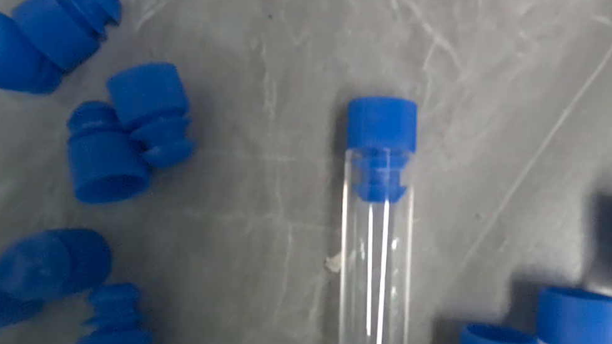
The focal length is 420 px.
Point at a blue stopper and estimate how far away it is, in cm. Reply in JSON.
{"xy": [109, 173], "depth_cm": 9.4}
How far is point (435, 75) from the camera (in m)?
0.099
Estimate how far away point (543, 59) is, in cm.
9.6
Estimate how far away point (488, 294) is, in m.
0.096
